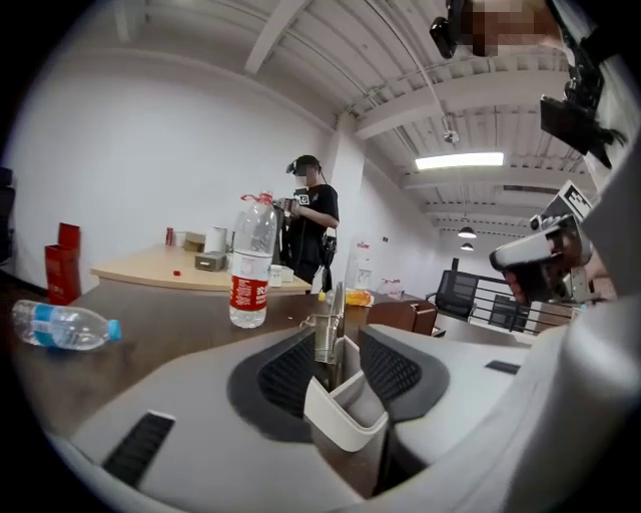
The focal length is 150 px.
- Please tell me whether the point at (315, 182) or the point at (356, 253) is farther from the camera. Format: JSON
- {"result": "point at (356, 253)"}
- What distance is the point at (404, 184) from the camera at, in feet? Format: JSON
- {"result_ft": 9.3}
- Which is at less depth: the point at (434, 202) or the point at (309, 179)? Format: JSON
- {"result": "point at (309, 179)"}
